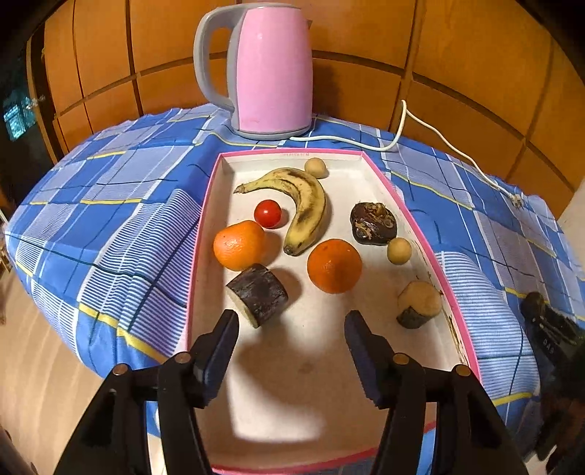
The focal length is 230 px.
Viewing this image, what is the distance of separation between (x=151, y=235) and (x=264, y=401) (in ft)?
0.52

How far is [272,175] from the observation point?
23.6 cm

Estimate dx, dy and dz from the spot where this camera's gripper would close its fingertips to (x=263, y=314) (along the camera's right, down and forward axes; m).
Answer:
(-0.016, 0.002, 0.002)

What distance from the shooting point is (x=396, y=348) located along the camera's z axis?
0.14 metres

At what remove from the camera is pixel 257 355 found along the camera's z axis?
139 mm

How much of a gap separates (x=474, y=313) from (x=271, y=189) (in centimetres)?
24.7

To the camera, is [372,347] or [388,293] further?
[388,293]

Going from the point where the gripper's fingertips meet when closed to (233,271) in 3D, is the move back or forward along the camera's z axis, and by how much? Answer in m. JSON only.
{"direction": "forward", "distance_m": 0.047}

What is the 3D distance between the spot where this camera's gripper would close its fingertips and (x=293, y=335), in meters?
0.03

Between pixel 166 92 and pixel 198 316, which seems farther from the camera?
pixel 166 92

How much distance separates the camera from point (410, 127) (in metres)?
0.41

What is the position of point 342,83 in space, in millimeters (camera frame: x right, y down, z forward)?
(114, -378, 379)

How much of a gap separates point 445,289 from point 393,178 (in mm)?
198

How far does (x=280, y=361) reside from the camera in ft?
0.45

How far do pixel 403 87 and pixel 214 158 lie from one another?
17.01 inches

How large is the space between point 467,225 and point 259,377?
1.077 ft

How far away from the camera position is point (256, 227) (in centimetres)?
16.1

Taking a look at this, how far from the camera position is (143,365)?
11.1 cm

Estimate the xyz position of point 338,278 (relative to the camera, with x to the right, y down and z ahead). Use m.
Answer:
(0.032, 0.016, 0.147)

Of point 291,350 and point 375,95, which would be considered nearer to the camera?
point 291,350

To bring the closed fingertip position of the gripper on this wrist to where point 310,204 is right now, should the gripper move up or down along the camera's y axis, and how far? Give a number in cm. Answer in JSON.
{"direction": "up", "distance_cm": 7.9}

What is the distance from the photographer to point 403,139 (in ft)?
1.30

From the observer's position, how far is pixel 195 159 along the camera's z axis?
256mm

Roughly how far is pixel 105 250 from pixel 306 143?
0.32 m

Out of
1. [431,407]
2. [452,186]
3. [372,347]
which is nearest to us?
[372,347]

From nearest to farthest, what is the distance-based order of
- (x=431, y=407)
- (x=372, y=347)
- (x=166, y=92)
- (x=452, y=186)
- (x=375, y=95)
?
1. (x=372, y=347)
2. (x=431, y=407)
3. (x=452, y=186)
4. (x=375, y=95)
5. (x=166, y=92)

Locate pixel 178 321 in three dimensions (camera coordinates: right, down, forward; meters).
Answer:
(-0.084, 0.050, 0.148)
